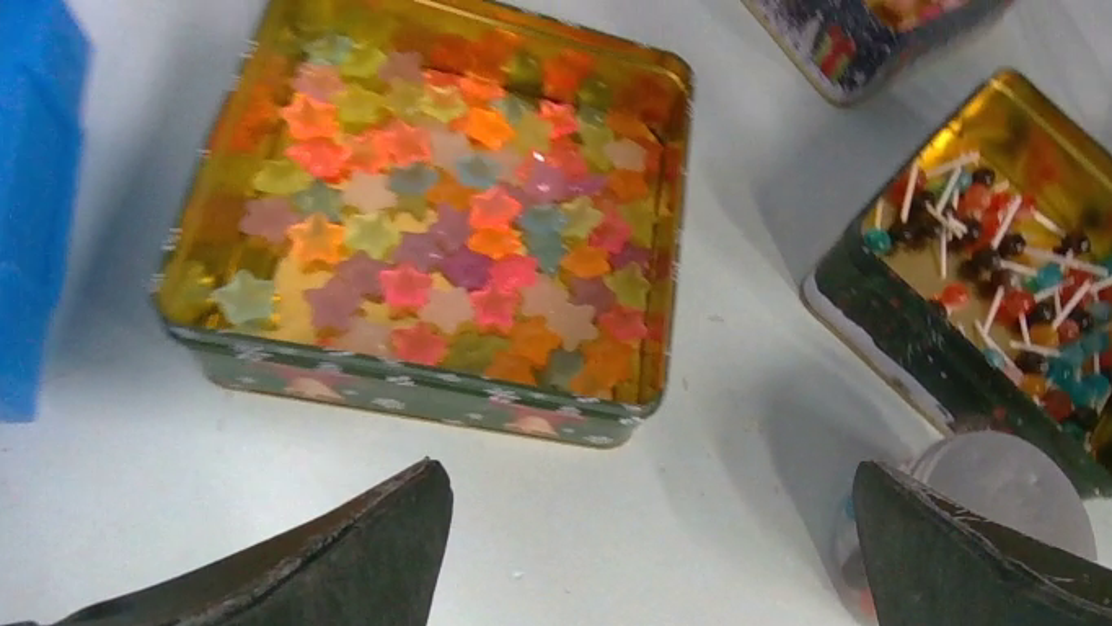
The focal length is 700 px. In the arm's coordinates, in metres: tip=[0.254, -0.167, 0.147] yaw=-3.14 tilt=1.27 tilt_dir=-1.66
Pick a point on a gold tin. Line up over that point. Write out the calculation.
Gold tin: at (486, 41)
Where the gripper would land: (552, 564)
Error right in the picture ≈ -0.047 m
Error up in the picture ≈ 0.222 m
Picture right, in the arm's axes = (cos(yaw), sin(yaw)) = (cos(-3.14), sin(-3.14)) = (-1.000, -0.002)
Picture up, in the arm's axes = (-sin(yaw), cos(yaw)) = (0.002, -1.000)
Move = error right × picture right + error up × picture up = -0.047 × (-1.000, -0.002) + 0.222 × (0.002, -1.000) = (0.047, -0.222) m
New position = tip + move = (0.254, -0.167) + (0.047, -0.222) = (0.301, -0.389) m
Distance to move = √(0.047² + (-0.222)²) = 0.227 m
Lined up before the move (within 0.02 m)? 0.227 ≥ 0.02, so no
